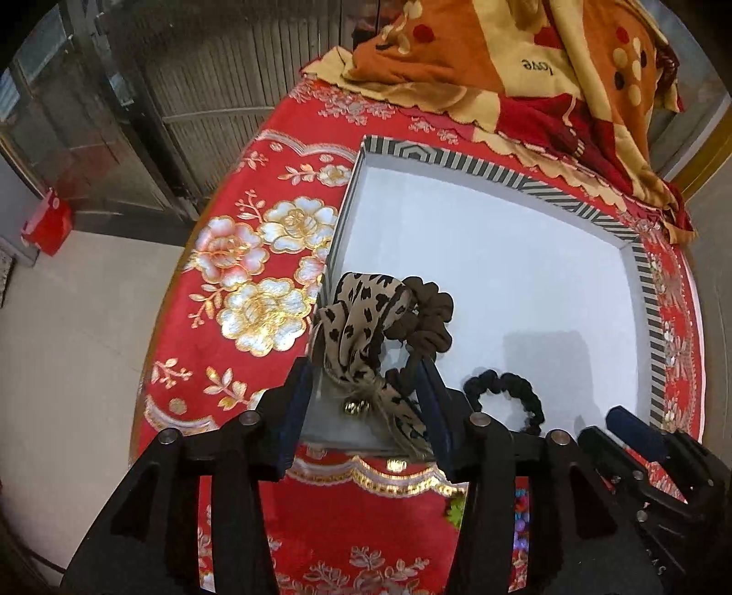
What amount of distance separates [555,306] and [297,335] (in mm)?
210

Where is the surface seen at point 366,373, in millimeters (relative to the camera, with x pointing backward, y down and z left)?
(-153, 41, -2)

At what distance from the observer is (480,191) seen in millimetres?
234

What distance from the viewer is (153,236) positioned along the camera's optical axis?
1.095 m

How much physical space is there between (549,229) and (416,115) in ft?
0.649

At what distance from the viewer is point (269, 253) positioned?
0.666ft

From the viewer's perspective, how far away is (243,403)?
0.543ft

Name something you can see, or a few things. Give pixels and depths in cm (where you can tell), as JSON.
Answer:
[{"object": "red floral tablecloth", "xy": [256, 284], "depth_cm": 19.4}, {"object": "leopard-print bow scrunchie", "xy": [366, 321], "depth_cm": 13.6}, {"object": "black scrunchie", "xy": [508, 394], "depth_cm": 17.4}, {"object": "striped-rim box", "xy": [540, 188], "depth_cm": 20.9}, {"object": "orange blanket", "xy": [503, 60]}]

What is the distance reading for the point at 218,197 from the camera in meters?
0.204

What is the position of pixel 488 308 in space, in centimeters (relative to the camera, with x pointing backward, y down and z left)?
(-19.6, 0.7, -9.4)

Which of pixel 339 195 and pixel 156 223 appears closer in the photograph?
pixel 339 195

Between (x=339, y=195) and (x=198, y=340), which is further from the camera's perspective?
(x=339, y=195)

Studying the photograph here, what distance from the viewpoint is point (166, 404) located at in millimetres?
150

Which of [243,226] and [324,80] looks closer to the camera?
[243,226]

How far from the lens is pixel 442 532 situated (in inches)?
5.51

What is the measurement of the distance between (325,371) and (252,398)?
5.6 cm

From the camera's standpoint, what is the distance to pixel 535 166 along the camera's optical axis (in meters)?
0.267

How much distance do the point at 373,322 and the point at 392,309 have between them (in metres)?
0.011
